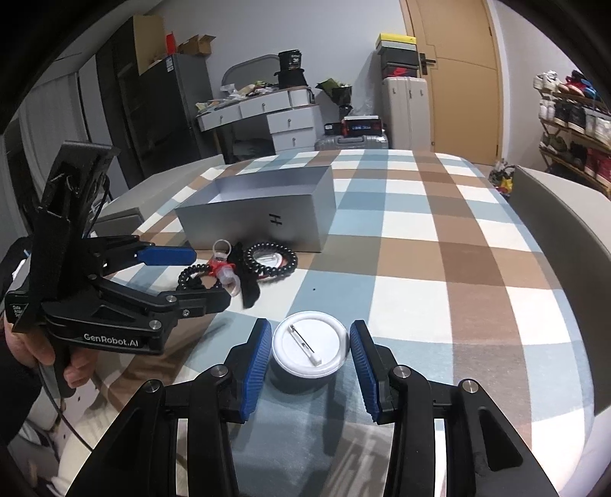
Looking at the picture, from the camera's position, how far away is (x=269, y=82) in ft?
5.161

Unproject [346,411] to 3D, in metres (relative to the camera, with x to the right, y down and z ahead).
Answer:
(0.021, 0.086, 0.118)

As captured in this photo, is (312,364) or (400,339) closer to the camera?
(312,364)

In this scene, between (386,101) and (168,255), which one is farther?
(386,101)

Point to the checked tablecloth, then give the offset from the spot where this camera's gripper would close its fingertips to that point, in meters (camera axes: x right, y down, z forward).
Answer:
(439, 267), offset (0.118, -0.034, 0.069)

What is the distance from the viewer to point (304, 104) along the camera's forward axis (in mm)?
1427

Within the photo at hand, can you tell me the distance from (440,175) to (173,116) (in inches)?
84.70

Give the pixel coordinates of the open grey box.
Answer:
(262, 222)

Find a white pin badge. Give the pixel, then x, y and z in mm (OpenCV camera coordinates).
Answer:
(309,349), at (-1, 43, 114)

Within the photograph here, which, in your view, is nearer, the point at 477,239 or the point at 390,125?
the point at 477,239

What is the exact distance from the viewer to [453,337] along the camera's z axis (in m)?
0.141

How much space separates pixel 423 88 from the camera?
1.095 meters

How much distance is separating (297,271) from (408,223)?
146 millimetres

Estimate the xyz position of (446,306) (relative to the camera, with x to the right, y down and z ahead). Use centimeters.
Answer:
(10.6, 3.3, 16.3)

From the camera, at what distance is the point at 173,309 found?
0.403 ft

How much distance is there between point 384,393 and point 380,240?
19.9 cm

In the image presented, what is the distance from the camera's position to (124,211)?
0.432 m

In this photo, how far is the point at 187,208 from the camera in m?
0.248

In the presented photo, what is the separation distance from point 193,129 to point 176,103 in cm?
32.1

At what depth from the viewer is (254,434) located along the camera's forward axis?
112 millimetres
